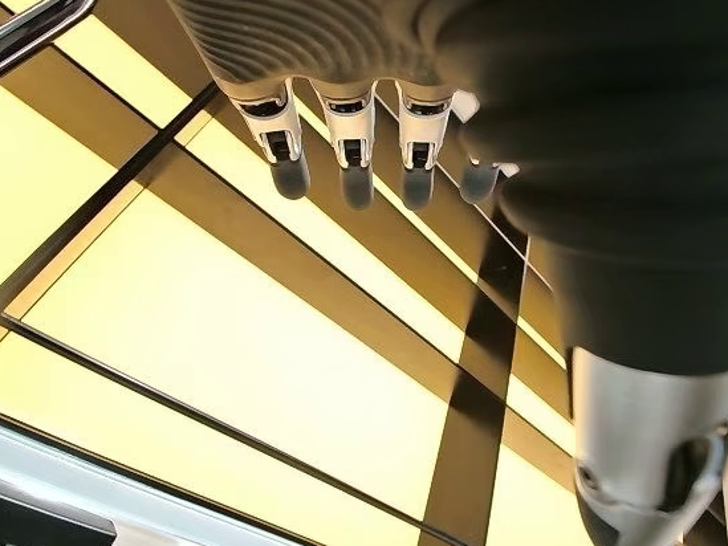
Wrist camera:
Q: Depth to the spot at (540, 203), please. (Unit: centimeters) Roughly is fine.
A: 6
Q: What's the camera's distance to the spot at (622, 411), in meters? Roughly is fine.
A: 0.07
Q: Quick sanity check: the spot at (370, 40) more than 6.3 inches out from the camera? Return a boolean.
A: false
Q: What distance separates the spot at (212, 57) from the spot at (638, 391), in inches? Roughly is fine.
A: 4
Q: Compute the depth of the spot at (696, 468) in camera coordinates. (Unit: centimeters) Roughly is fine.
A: 7
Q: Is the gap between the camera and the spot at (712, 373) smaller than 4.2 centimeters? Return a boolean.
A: false
